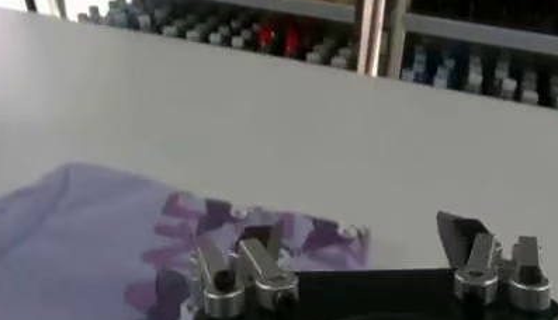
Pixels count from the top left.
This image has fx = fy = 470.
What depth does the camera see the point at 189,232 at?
Around 0.381 m

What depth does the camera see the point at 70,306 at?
Around 0.329 m

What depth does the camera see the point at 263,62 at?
Around 0.639 m

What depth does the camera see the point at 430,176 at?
Around 0.432 m

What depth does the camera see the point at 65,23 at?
Around 0.758 m

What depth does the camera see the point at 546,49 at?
Around 0.951 m

